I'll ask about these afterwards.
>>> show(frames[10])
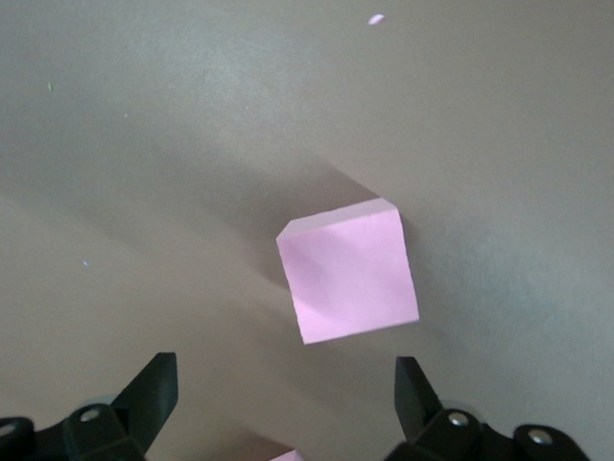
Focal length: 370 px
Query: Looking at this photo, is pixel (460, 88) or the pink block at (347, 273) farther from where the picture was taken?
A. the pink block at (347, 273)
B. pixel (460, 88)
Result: B. pixel (460, 88)
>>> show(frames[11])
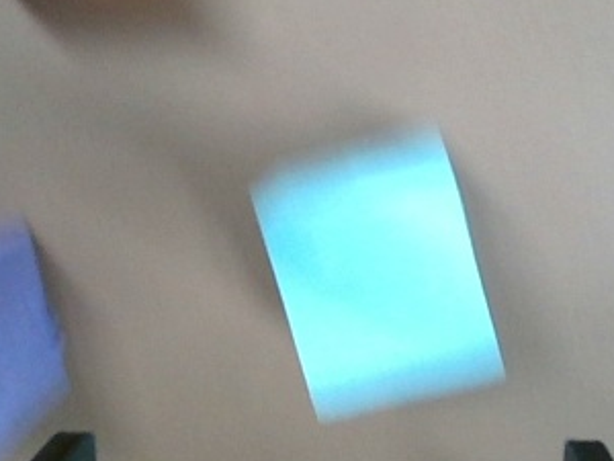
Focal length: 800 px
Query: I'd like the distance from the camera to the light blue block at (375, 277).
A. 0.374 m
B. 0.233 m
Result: B. 0.233 m
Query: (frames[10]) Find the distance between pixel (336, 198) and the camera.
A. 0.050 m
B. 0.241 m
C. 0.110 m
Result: B. 0.241 m
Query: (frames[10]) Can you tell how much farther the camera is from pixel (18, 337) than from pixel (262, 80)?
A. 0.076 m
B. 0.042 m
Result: B. 0.042 m
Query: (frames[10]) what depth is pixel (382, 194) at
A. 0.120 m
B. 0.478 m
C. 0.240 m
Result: C. 0.240 m
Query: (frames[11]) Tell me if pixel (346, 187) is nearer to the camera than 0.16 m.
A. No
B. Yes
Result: A. No
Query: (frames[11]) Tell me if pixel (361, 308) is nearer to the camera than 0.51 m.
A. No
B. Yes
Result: B. Yes
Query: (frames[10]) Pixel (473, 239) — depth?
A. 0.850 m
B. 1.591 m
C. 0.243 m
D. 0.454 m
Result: C. 0.243 m
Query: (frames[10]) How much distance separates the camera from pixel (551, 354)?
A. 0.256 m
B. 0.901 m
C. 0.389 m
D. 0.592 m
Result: A. 0.256 m
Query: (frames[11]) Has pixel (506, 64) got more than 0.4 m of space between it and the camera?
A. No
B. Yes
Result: A. No
